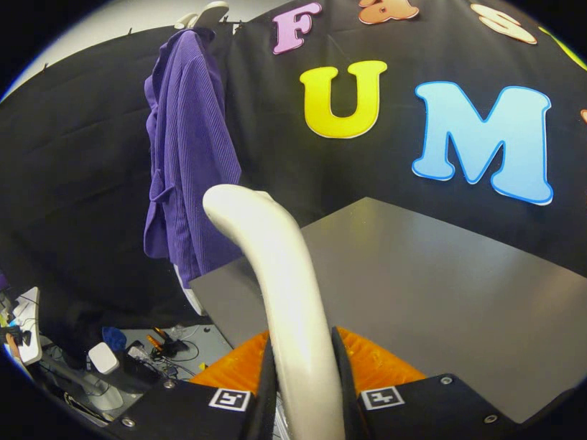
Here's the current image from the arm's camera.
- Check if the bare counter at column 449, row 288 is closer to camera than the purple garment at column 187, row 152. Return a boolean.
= True
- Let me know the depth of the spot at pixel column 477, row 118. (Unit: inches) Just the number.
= 14.1
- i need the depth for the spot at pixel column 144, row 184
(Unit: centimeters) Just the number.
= 95.6
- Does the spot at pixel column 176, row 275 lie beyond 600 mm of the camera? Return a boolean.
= True
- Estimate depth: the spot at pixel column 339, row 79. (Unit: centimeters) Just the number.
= 59.1
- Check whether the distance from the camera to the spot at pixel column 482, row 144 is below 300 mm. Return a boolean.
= False
